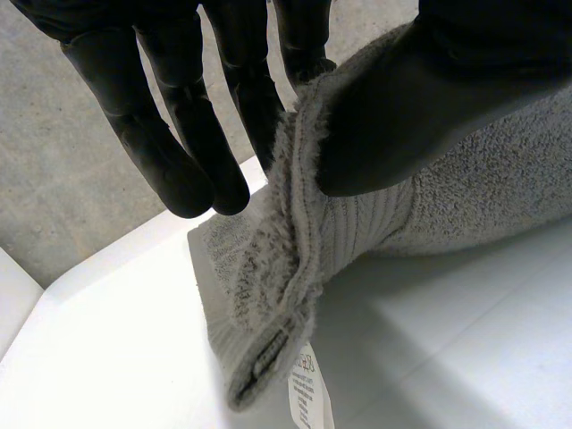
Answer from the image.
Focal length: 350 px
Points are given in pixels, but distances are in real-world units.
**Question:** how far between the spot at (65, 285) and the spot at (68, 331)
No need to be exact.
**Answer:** 0.18 m

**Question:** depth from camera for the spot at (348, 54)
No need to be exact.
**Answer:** 0.67 m

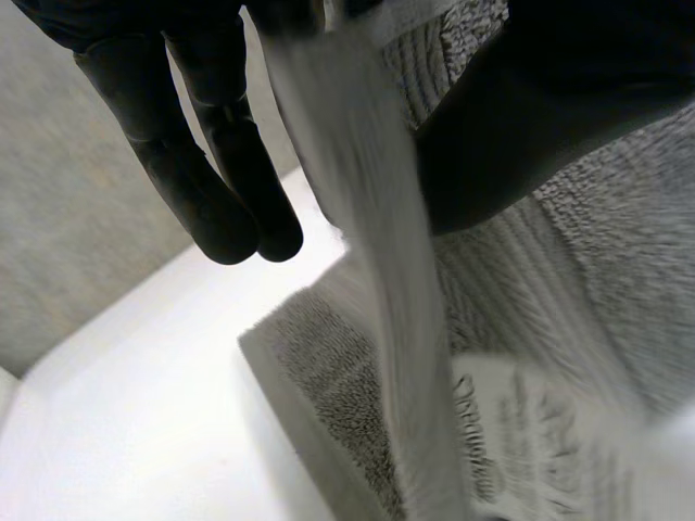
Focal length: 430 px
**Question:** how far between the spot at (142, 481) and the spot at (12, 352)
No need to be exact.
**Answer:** 0.43 m

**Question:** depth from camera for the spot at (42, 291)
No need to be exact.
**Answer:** 0.56 m

